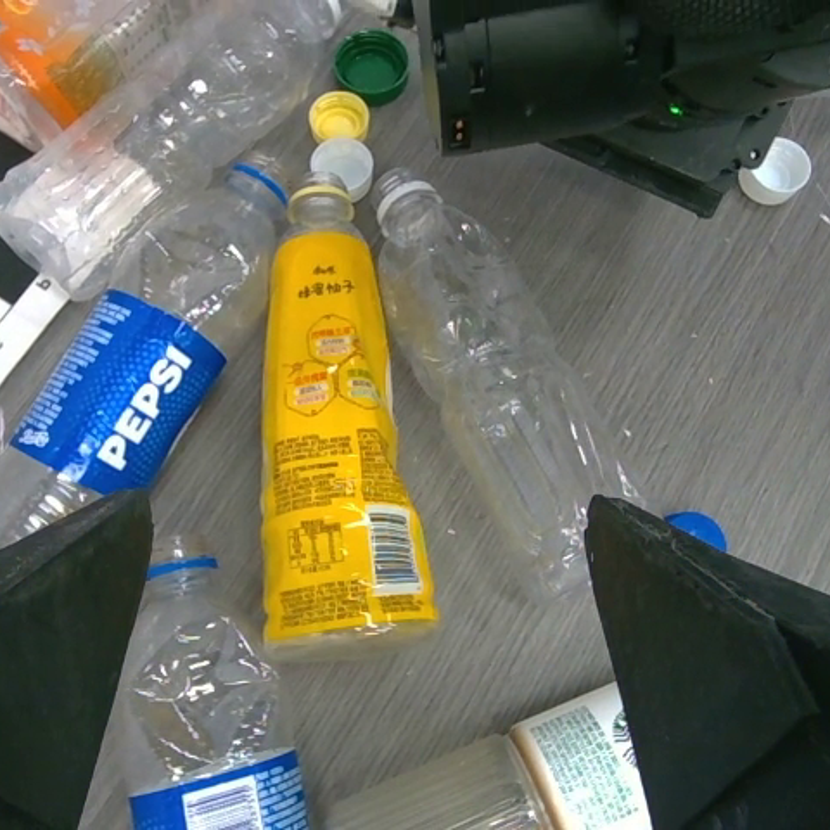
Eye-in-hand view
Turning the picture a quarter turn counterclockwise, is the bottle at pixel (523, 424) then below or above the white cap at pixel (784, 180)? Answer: Below.
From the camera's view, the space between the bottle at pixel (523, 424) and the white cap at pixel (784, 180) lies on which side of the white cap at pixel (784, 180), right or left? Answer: Left.
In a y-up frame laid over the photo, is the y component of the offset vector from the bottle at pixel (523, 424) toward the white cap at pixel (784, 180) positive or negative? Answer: Positive.
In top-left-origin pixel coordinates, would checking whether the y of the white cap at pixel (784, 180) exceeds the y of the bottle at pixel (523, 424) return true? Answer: No.
